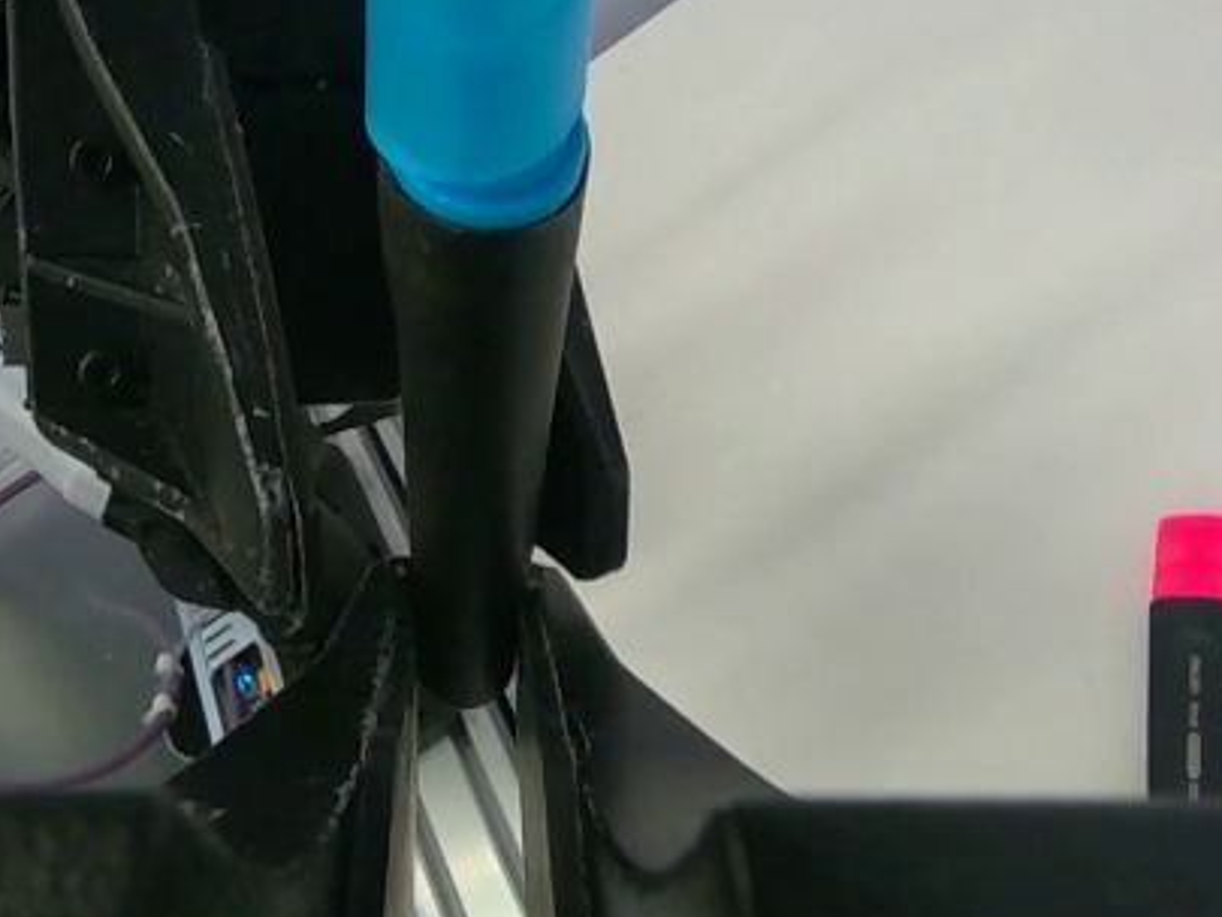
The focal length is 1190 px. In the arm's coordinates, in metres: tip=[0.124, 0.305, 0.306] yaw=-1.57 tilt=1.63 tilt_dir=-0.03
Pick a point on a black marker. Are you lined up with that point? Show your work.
Black marker: pixel (1202, 601)
Spot straight below the gripper: (471, 589)
Error right in the image: about 0.117 m
Error up in the image: about 0.130 m
Image right, in the arm's axes = (cos(yaw), sin(yaw)) = (cos(-1.57), sin(-1.57)) = (0.001, -1.000)
Image up, in the arm's axes = (-sin(yaw), cos(yaw)) = (1.000, 0.001)
Move = error right * image right + error up * image up = 0.117 * (0.001, -1.000) + 0.130 * (1.000, 0.001) = (0.130, -0.117) m
New position = tip + move = (0.124, 0.305) + (0.130, -0.117) = (0.254, 0.188) m
Length of the move = sqrt(0.130^2 + (-0.117)^2) = 0.175 m
Lined up (within 0.02 m)? 0.175 >= 0.02, so no
